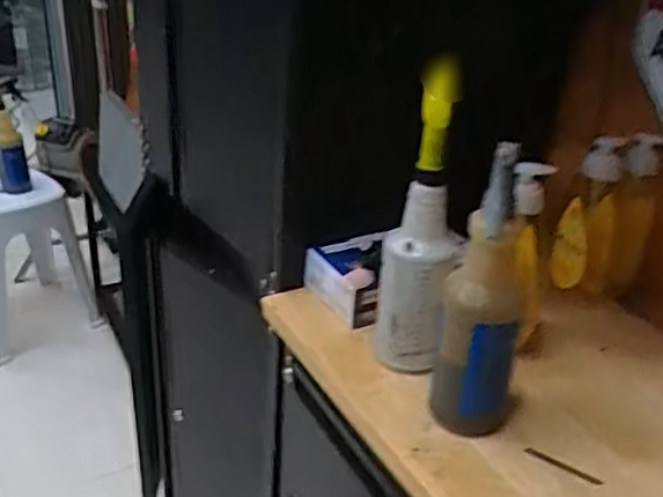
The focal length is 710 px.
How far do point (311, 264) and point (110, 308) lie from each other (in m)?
1.860

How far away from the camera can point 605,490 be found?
68.1cm

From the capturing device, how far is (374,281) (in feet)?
2.941

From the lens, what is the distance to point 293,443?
106.1 centimetres

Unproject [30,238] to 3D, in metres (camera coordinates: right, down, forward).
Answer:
(-1.024, -0.034, 2.469)

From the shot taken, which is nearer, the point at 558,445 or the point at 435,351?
the point at 558,445

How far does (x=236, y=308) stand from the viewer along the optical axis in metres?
1.241

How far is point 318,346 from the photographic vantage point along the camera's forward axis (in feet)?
2.918

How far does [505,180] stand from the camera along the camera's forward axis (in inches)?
23.84

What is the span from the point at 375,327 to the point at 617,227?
14.96 inches

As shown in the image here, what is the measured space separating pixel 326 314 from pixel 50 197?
1783 millimetres

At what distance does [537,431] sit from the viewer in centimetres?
73.8

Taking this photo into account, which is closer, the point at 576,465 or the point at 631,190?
the point at 576,465

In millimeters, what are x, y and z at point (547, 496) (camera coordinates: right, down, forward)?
(207, 238, 665)

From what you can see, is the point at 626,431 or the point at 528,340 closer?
the point at 626,431

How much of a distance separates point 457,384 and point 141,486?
1474mm

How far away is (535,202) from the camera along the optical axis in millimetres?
793

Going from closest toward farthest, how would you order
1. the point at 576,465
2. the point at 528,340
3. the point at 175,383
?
1. the point at 576,465
2. the point at 528,340
3. the point at 175,383

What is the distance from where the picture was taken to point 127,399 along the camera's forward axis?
7.427 feet

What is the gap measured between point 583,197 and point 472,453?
0.415 metres

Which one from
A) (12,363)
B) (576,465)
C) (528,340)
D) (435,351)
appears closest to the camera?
(576,465)

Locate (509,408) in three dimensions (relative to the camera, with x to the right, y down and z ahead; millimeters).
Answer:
(196, 176, 765)
